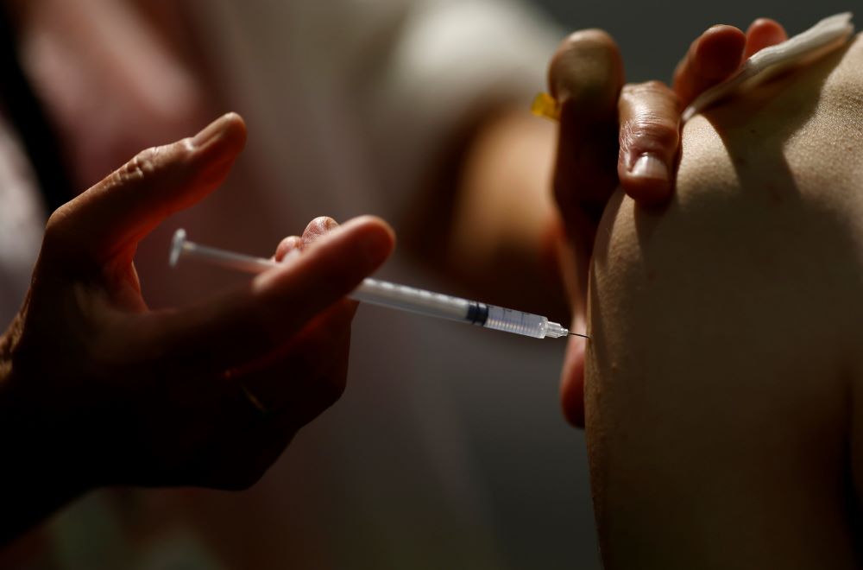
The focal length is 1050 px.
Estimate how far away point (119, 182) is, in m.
0.32
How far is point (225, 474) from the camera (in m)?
0.35
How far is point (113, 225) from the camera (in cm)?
31.9
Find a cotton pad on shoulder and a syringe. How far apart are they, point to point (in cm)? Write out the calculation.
Cotton pad on shoulder: at (777, 60), depth ~ 34.1 cm
Syringe: at (393, 294), depth ~ 32.6 cm
Offset across the image ~ 14.5 cm
Depth offset = 34.1 - 32.6 = 1.5 cm
Total distance = sqrt(offset across the image**2 + depth offset**2) = sqrt(14.5**2 + 1.5**2) = 14.6 cm
